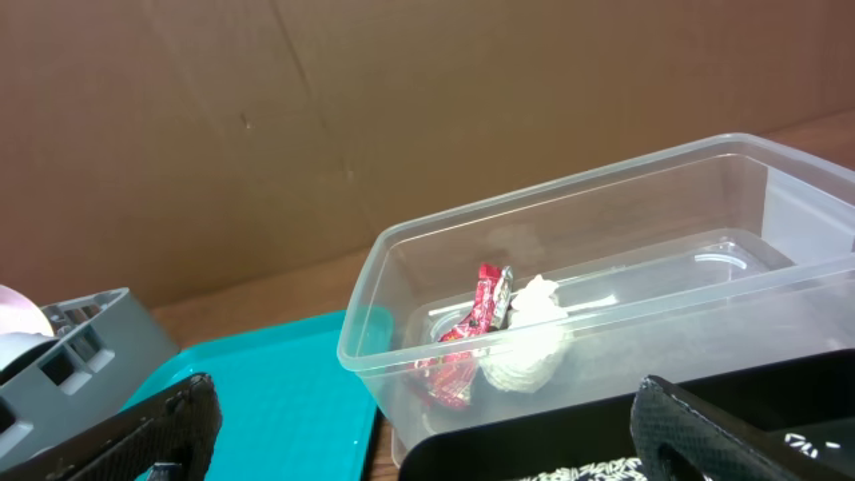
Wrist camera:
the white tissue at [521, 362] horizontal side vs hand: right
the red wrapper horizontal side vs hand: right
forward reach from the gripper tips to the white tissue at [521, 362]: 12.0 centimeters
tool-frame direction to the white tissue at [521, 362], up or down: down
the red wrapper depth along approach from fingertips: 12.1 centimeters
